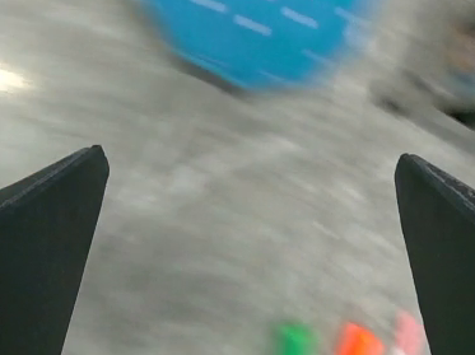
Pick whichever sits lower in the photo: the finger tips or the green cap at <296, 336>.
the green cap at <296, 336>
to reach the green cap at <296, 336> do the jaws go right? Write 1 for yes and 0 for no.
1
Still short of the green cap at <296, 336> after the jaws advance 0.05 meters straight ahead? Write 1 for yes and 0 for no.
0
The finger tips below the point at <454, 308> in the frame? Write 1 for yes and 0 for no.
0
